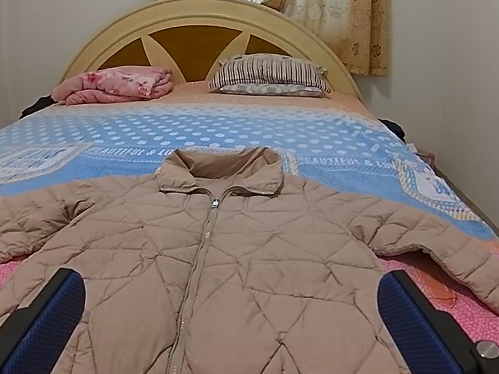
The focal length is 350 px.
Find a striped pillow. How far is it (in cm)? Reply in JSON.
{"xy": [243, 68], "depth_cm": 177.6}
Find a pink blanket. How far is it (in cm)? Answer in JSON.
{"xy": [132, 81], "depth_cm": 162.0}
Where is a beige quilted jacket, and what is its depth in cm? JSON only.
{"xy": [231, 335], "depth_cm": 32.9}
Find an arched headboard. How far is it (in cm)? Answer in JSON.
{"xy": [186, 34], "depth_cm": 199.0}
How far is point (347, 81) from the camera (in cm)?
196.6
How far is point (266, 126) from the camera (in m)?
1.213
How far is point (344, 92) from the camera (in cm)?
200.4
